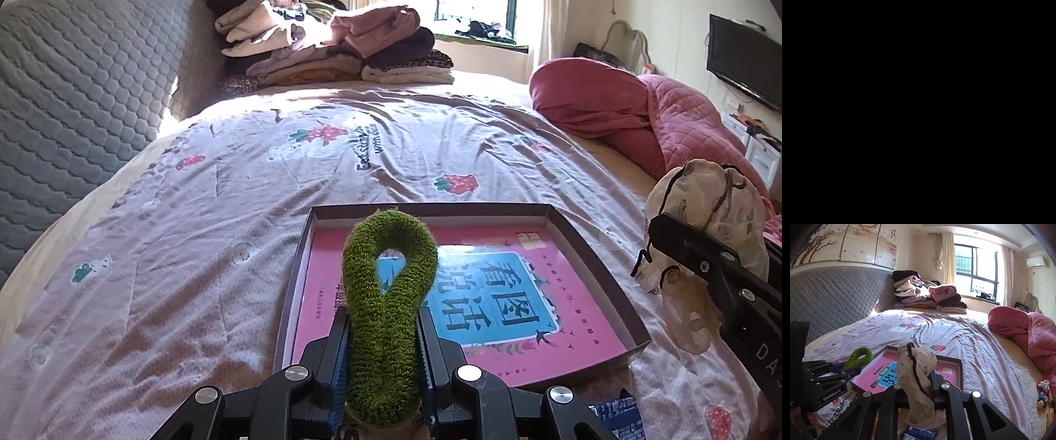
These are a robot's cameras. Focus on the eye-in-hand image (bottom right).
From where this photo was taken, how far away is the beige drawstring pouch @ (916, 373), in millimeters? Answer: ~75 mm.
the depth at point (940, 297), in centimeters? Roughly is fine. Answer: ~113 cm.
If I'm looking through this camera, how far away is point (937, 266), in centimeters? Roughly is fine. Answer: ~215 cm.
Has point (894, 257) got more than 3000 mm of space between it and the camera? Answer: No.
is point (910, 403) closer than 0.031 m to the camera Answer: No.
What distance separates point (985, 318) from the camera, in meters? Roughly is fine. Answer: ~1.01 m.
